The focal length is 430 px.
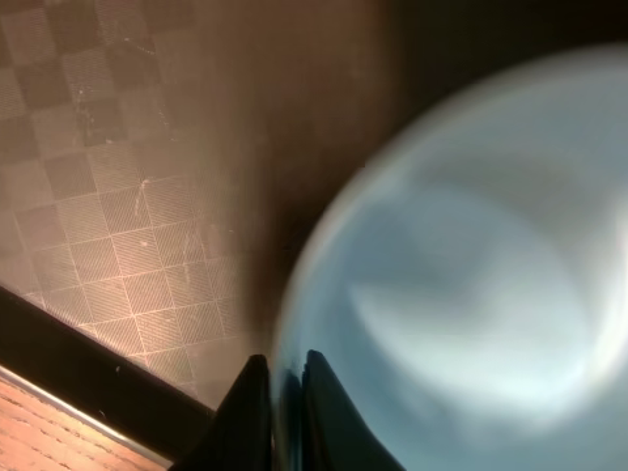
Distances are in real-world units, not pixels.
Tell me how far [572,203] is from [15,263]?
158 millimetres

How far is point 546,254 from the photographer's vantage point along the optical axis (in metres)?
0.123

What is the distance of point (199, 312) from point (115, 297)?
0.025m

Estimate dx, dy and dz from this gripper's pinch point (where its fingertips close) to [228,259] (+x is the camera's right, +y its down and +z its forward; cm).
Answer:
(-1.7, -2.7, 2.8)

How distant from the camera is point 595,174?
0.118m

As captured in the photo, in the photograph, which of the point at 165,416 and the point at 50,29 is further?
the point at 165,416

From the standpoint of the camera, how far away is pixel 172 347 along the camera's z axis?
12.6 cm

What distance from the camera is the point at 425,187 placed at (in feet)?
0.385

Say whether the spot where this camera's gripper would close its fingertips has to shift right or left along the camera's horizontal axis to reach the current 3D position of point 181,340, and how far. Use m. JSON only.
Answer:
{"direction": "left", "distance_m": 0.032}

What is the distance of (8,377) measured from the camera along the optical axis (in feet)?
0.358

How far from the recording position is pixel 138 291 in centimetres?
12.2

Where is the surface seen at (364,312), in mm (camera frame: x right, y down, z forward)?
(14, 22, 123)

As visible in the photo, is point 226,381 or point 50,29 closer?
point 50,29

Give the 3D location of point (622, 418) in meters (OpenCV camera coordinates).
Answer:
(0.087, 0.052, 0.127)

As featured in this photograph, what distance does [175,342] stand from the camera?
12.6cm

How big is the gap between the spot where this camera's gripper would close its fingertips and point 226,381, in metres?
0.042

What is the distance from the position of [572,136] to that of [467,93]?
2.9 centimetres

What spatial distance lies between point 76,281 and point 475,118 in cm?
12.0

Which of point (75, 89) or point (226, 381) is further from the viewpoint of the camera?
point (226, 381)

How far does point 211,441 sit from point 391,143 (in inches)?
3.52

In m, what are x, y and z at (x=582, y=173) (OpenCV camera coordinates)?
(0.071, -0.016, 0.118)

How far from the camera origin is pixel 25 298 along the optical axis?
11.9 centimetres

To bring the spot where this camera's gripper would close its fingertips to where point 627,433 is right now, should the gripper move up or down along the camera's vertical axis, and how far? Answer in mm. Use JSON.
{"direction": "down", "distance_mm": 21}

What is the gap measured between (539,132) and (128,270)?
11.9cm

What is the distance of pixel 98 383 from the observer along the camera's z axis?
12.0cm
